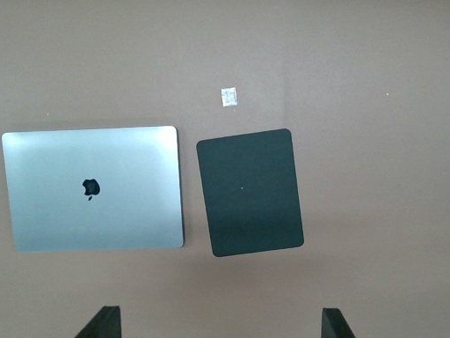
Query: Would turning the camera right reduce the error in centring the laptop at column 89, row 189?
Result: no
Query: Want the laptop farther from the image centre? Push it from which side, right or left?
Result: right
